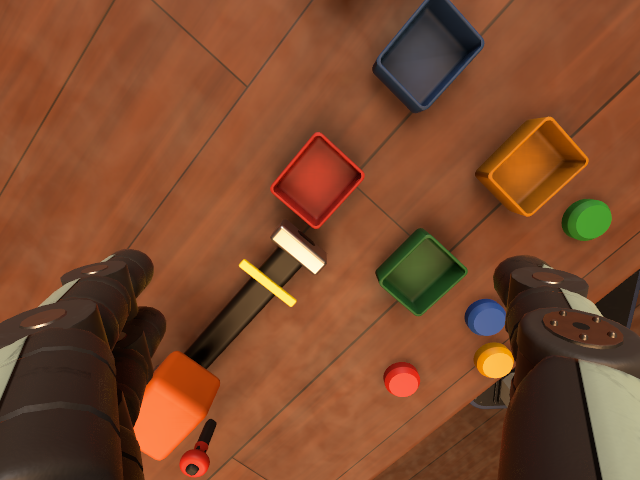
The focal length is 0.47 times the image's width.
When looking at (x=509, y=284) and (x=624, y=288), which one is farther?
(x=624, y=288)

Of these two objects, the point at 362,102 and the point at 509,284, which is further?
the point at 362,102

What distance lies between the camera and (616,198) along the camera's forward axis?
31.6 cm

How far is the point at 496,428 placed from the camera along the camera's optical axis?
1.397 meters

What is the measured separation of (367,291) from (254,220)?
0.145 meters

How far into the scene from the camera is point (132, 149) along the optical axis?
309 mm

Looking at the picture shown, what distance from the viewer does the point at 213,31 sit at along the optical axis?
0.280 metres

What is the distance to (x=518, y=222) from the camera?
0.324 metres

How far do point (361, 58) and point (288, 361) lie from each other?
13.04 inches

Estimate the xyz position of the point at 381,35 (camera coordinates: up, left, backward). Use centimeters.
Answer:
(18.2, -5.5, -27.9)

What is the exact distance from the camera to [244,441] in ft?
1.346

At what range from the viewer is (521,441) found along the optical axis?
0.060m

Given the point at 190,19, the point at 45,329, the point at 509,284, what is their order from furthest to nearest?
the point at 190,19
the point at 509,284
the point at 45,329

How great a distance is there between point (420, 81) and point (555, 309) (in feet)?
0.835

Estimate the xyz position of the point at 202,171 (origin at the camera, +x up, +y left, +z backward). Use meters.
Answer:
(0.069, 0.118, -0.314)

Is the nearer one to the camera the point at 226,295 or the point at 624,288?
the point at 226,295

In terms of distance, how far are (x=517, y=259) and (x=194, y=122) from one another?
0.952 feet

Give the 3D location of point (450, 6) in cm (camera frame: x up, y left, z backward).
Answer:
(18.4, -10.3, -24.7)

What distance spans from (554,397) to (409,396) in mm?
365

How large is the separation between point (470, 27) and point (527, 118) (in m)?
0.104

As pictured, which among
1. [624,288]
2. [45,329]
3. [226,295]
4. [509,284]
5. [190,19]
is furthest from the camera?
[624,288]

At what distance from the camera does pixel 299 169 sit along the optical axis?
1.015 feet

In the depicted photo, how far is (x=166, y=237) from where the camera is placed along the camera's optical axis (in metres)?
0.334
